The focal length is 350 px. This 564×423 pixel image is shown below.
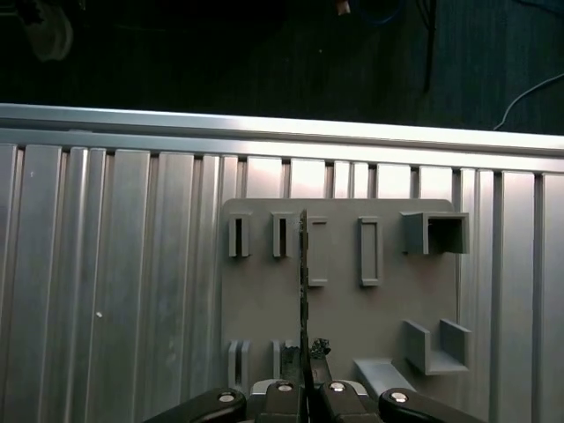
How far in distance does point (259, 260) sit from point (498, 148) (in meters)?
0.247

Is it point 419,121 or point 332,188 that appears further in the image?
point 419,121

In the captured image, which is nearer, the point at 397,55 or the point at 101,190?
the point at 101,190

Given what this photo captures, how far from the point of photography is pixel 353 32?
3.806ft

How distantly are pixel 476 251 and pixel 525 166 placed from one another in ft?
0.309

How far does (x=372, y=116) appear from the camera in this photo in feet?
3.754

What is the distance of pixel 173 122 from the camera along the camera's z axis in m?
0.314

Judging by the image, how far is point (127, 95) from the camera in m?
1.116

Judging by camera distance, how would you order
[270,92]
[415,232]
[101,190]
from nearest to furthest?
[415,232], [101,190], [270,92]

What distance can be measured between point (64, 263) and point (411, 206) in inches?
12.23

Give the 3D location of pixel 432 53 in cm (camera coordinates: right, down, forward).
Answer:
(49.1, -52.9, 112.3)

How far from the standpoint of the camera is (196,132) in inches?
12.55

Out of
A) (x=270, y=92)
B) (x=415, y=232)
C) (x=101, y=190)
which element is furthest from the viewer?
(x=270, y=92)

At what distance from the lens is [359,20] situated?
3.818 ft

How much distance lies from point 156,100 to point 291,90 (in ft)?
1.431

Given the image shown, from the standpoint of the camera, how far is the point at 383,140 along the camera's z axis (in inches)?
12.62

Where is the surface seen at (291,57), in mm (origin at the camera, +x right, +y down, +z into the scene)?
(34, -522, 1144)

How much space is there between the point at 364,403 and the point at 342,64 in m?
1.198

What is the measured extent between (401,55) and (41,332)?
1.238 meters

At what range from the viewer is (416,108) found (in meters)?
1.157

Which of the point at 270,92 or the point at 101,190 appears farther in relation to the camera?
the point at 270,92

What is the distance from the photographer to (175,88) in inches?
44.20

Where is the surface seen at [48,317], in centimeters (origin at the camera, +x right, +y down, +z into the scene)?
(-20.3, 8.8, 30.1)
